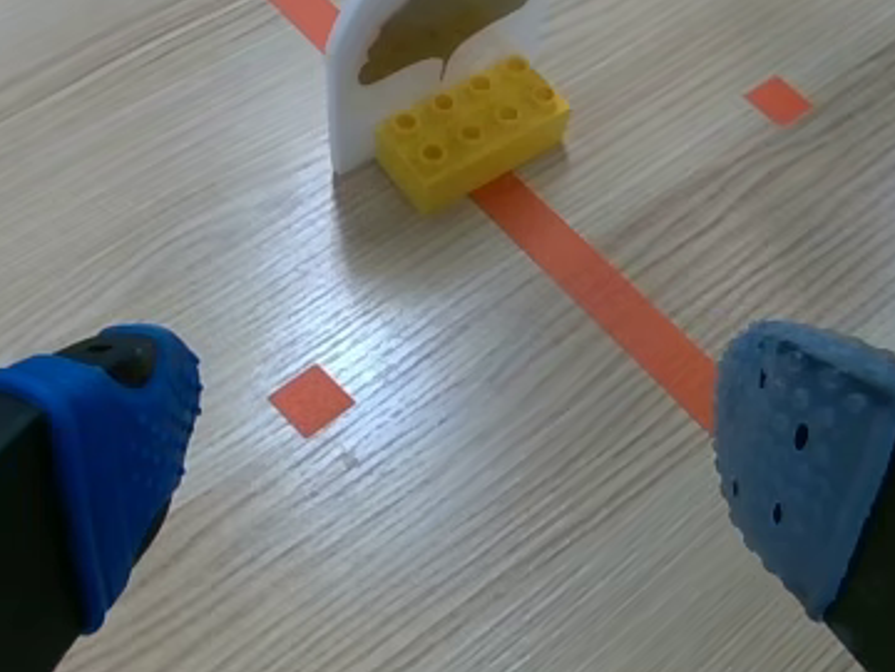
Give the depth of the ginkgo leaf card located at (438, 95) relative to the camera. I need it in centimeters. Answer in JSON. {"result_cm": 33.7}
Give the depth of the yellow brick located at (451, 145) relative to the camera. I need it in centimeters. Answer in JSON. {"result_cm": 33.0}
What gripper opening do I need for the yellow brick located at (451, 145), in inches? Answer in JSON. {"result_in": 1.4}
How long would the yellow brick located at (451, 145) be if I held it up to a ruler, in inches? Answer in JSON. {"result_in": 2.5}
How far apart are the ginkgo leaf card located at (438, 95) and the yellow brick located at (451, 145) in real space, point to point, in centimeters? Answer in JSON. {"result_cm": 2.0}
